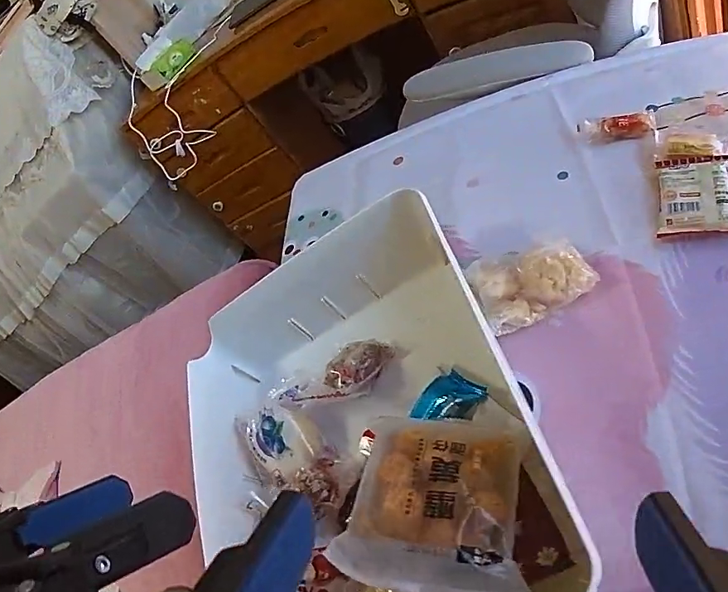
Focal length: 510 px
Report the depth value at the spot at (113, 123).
1.36 metres

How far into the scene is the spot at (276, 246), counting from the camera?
1.68 metres

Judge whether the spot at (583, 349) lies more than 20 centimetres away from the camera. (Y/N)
Y

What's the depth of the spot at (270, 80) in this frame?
1.20 metres

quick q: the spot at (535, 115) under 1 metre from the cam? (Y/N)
Y

